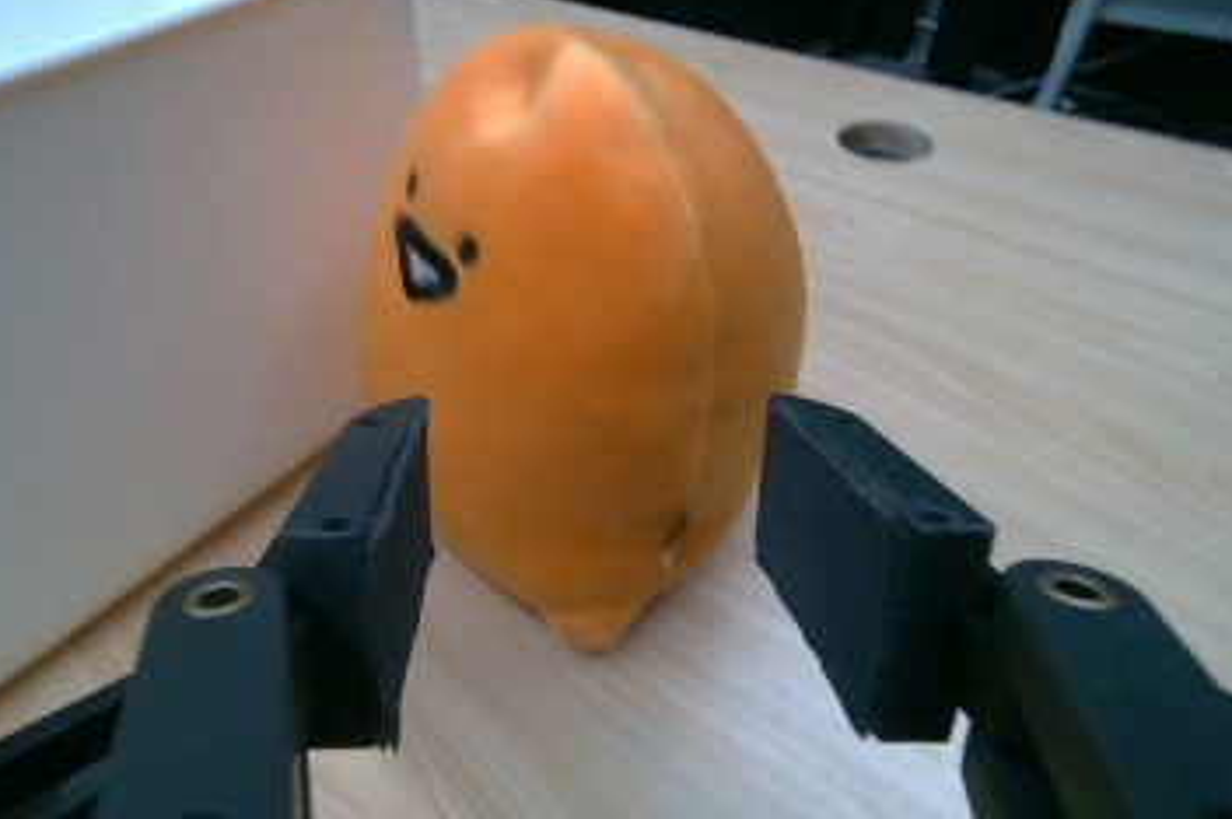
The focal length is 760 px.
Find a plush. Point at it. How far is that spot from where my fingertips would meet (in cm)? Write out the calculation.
Where the fingertips would meet: at (591, 443), depth ~ 11.2 cm
Plush: at (586, 285), depth ~ 15.1 cm
Forward = object depth - fingertip depth = 15.1 - 11.2 = 3.9 cm
Right of the fingertips ~ 0.2 cm
Down from the fingertips ~ -2.9 cm
Total distance = sqrt(forward**2 + right**2 + down**2) = sqrt(3.9**2 + 0.2**2 + (-2.9)**2) = 4.9 cm
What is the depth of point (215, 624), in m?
0.062
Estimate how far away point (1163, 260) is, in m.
0.328
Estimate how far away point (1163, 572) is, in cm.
22.1
